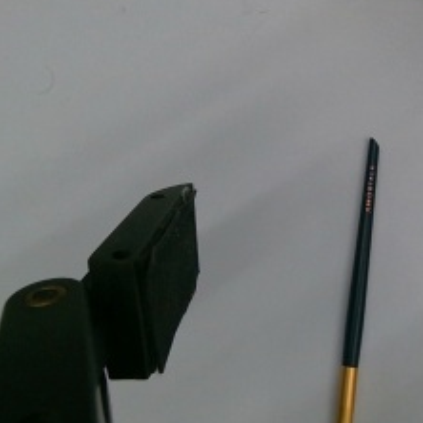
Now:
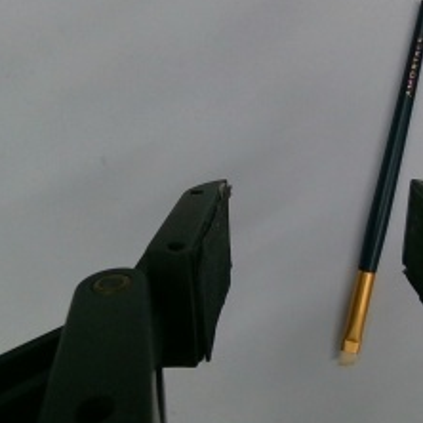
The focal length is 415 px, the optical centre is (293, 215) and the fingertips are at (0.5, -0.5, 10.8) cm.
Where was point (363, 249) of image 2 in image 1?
[344, 345]
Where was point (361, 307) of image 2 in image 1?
[347, 402]
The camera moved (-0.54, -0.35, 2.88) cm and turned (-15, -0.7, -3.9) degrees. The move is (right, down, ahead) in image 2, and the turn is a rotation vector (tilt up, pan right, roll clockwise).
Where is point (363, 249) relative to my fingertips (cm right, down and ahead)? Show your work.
Match in image 1: (344, 345)
Lens distortion: small
Corrected for the turn = (344, 345) rotated by (15, 0.7, 3.9) degrees = (342, 236)
Disparity in x = 342 − 363 = -21 px
Pixels from centre = 342 − 293 = 49 px
Depth = (focal length × move right − pixels from centre × move ahead) / disparity = (415 × (-0.54) − 49 × 2.88) / (-21) = (-224.1 − 141.12) / (-21) = -365.22 / (-21) = 17.4 cm
Right of the camera = (x − centre x) × depth / focal length = (363 − 293) × 17.4 / 415 = 2.9 cm
Down from the camera = (y − centre y) × depth / focal length = (249 − 215) × 17.4 / 415 = 1.4 cm
From the fingertips = (right, down, depth) − fingertips = (2.9, 1.4, 17.4) − (0.5, -0.5, 10.8) = (2.4, 1.9, 6.6) cm
Would the fingertips close on that exact spot? no
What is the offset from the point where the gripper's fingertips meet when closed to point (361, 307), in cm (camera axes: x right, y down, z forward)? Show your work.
Match in image 1: (347, 402)
Lens distortion: small
Corrected for the turn = (347, 402) rotated by (15, 0.7, 3.9) degrees = (339, 286)
Disparity in x = 339 − 361 = -22 px
Pixels from centre = 339 − 293 = 46 px
Depth = (focal length × move right − pixels from centre × move ahead) / disparity = (415 × (-0.54) − 46 × 2.88) / (-22) = (-224.1 − 132.48) / (-22) = -356.58 / (-22) = 16.2 cm
Right of the camera = (x − centre x) × depth / focal length = (361 − 293) × 16.2 / 415 = 2.7 cm
Down from the camera = (y − centre y) × depth / focal length = (307 − 215) × 16.2 / 415 = 3.6 cm
From the fingertips = (right, down, depth) − fingertips = (2.7, 3.6, 16.2) − (0.5, -0.5, 10.8) = (2.2, 4.1, 5.4) cm
Would the fingertips close on that exact spot? no
